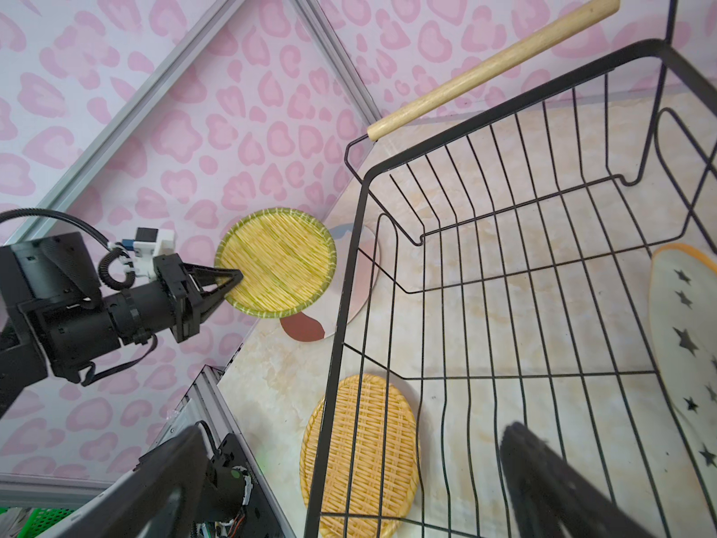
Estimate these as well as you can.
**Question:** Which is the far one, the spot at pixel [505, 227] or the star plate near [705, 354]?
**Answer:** spot at pixel [505, 227]

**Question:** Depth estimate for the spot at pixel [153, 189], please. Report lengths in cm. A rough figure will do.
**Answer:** 57

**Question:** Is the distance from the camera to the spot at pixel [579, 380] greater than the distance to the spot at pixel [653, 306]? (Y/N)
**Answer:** Y

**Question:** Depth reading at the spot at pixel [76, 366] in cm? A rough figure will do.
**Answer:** 30

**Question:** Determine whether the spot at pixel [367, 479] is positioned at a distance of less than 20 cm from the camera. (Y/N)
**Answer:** N

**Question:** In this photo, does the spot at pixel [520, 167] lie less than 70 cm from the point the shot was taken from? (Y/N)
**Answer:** Y

